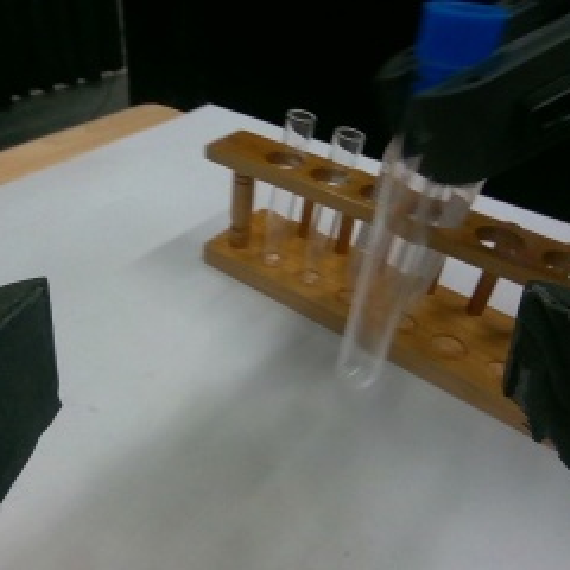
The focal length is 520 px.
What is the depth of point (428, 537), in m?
0.21
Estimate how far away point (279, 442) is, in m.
0.25
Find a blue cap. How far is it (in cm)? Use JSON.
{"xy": [461, 29], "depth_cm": 11.0}
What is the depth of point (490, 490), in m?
0.23
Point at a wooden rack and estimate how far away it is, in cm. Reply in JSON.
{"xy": [454, 333], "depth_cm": 29.0}
